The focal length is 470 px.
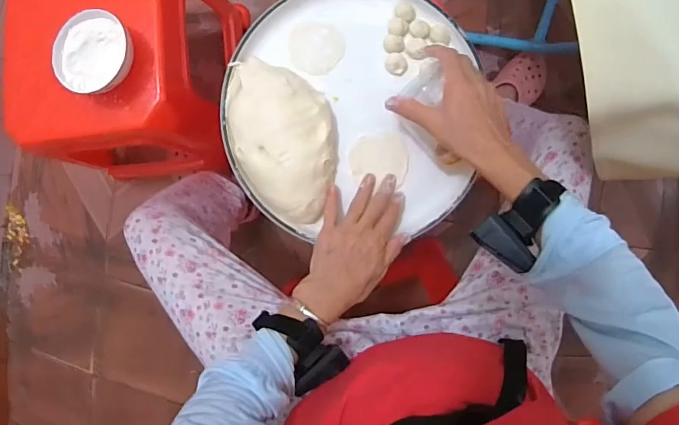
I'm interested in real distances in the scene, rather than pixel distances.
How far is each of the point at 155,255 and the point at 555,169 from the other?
1.745ft

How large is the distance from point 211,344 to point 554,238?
1.329 ft

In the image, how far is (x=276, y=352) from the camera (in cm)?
43.9

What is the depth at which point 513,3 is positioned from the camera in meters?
1.061

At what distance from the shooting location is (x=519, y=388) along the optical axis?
0.432m

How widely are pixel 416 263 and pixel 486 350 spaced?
47.1 centimetres

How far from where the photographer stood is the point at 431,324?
571 millimetres

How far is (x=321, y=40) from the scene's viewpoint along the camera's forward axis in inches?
22.29

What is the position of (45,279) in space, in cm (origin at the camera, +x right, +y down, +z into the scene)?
(-78.3, 20.7, 109.8)

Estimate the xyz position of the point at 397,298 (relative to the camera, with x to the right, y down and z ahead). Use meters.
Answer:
(0.152, 0.225, 1.213)

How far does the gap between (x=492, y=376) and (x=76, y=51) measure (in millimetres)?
623

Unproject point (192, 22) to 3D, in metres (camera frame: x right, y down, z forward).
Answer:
(-0.355, -0.462, 1.047)

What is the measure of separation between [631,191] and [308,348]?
1.092m

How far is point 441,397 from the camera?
401 mm

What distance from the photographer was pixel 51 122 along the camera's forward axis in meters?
0.570

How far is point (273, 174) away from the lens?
1.762 ft

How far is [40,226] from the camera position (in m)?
1.083
